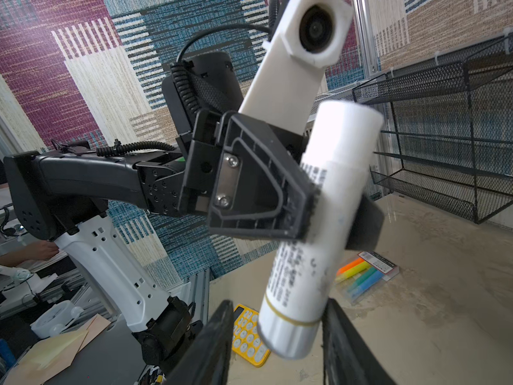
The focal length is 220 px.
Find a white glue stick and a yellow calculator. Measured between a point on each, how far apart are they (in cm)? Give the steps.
White glue stick: pixel (336, 157), depth: about 7.2 cm
Yellow calculator: pixel (248, 346), depth: about 43.2 cm
Offset in the image plane: about 31.4 cm
Depth offset = 43.2 - 7.2 = 36.0 cm
Total distance = sqrt(offset in the image plane^2 + depth offset^2) = sqrt(31.4^2 + 36.0^2) = 47.8 cm
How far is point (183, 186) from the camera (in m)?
0.135
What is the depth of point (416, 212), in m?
0.657
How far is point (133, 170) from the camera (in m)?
0.235
